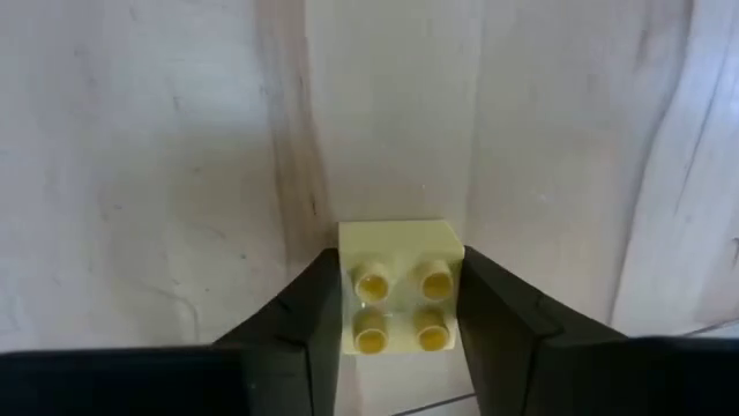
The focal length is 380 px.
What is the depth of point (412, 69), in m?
0.104
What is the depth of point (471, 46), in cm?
10.3
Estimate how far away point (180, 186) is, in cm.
11.0
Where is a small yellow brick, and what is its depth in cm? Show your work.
Position in the image: (403, 283)
Edge pixels: (400, 221), (403, 352)
Apparent size = √((403 - 400)² + (352 - 221)²) = 131 px
Physical size ≈ 3.6 cm
Depth = focal length · physical size / apparent size = 380 · 3.6 / 131 = 10.4 cm
